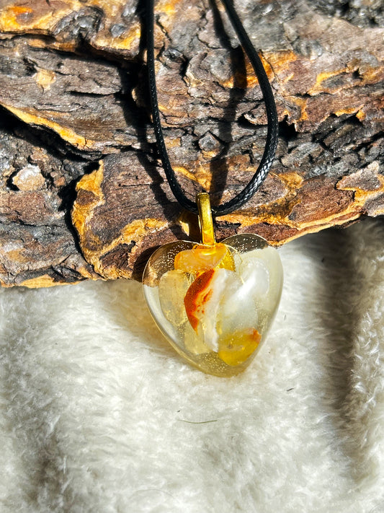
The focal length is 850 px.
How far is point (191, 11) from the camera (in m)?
0.136
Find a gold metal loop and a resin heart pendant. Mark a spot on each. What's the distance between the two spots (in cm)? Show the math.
Gold metal loop: at (205, 218), depth ~ 14.3 cm
Resin heart pendant: at (215, 296), depth ~ 14.3 cm
Gap across the image ~ 1.3 cm
Depth gap = 14.3 - 14.3 = 0.0 cm
Distance = sqrt(gap across the image**2 + depth gap**2) = sqrt(1.3**2 + 0.0**2) = 1.3 cm
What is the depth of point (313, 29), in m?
0.136
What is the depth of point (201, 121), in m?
0.143
